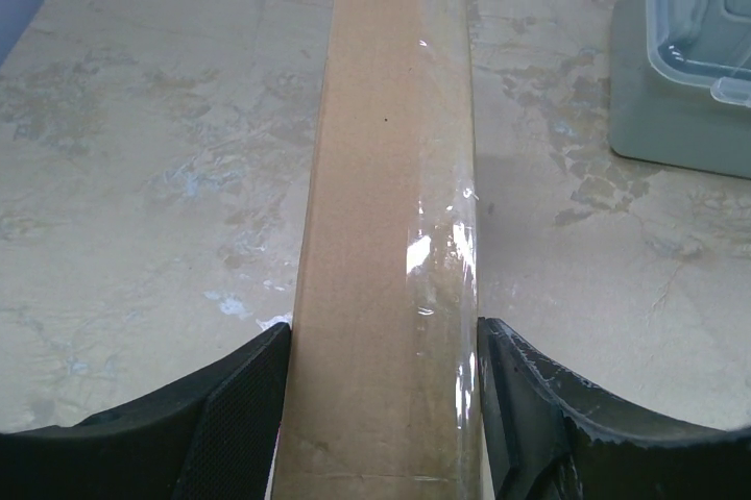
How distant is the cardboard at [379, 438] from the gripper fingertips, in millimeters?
Roughly 36 mm.
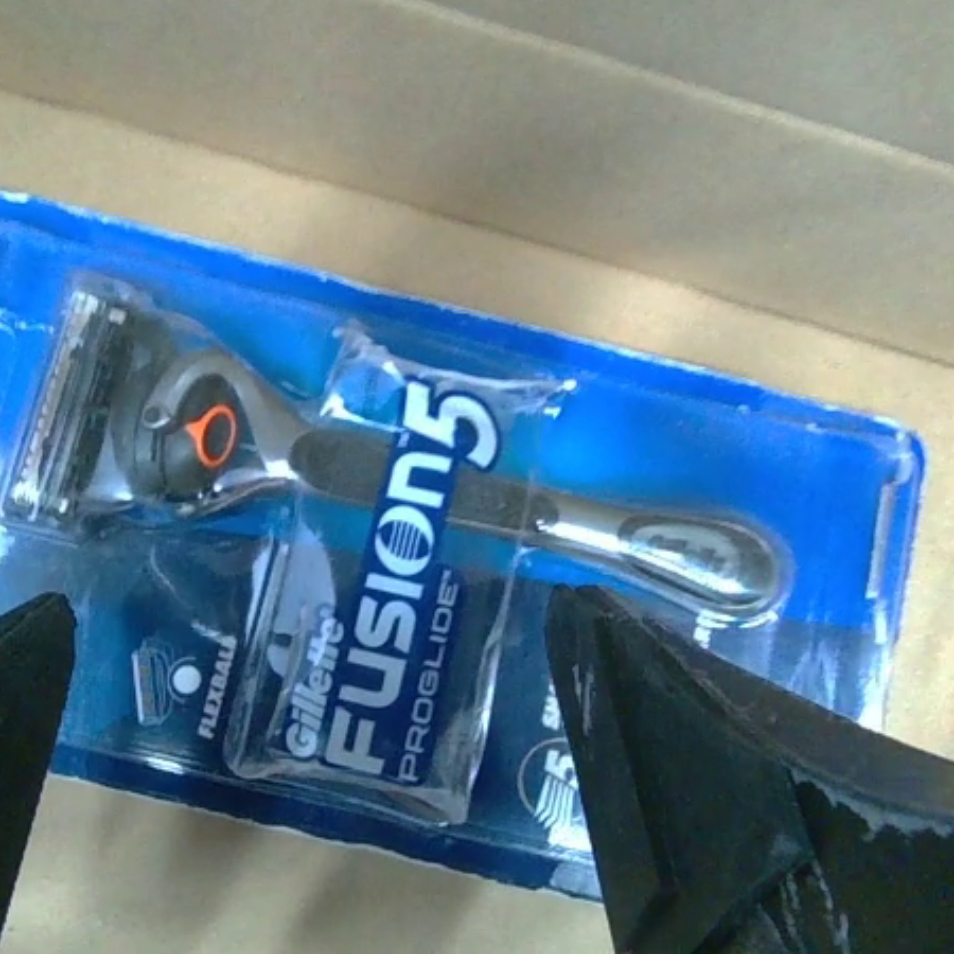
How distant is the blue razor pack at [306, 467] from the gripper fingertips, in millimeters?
Roughly 25 mm.
